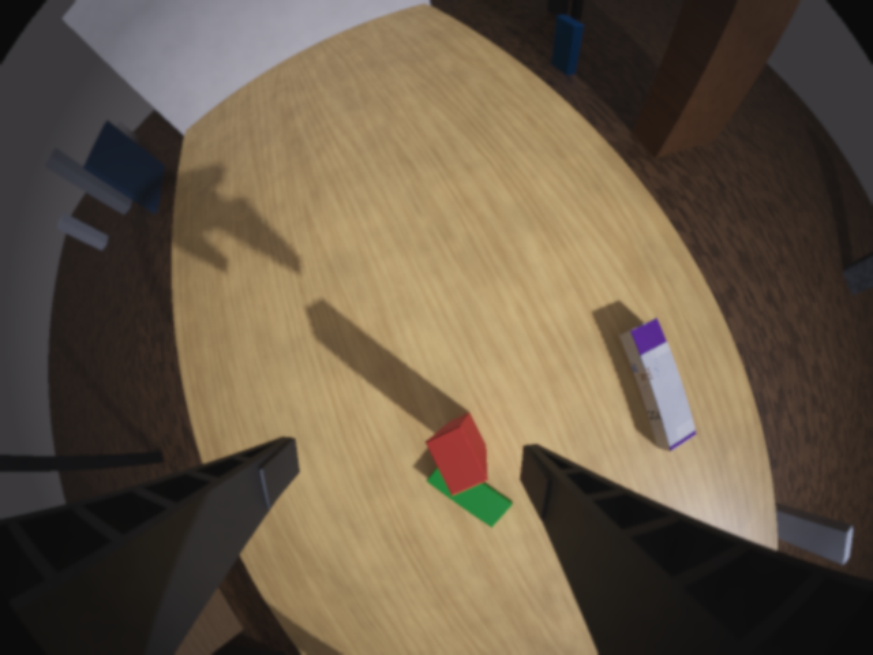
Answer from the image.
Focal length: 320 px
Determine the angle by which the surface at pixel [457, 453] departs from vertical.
~90°

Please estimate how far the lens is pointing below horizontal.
~76°

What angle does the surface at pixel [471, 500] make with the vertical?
~90°

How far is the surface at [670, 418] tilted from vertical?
~89°

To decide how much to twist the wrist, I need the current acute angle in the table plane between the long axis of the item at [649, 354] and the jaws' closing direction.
~70°

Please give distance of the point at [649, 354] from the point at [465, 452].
~20.1 centimeters

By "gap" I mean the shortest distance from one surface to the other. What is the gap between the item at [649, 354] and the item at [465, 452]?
~16.0 centimeters

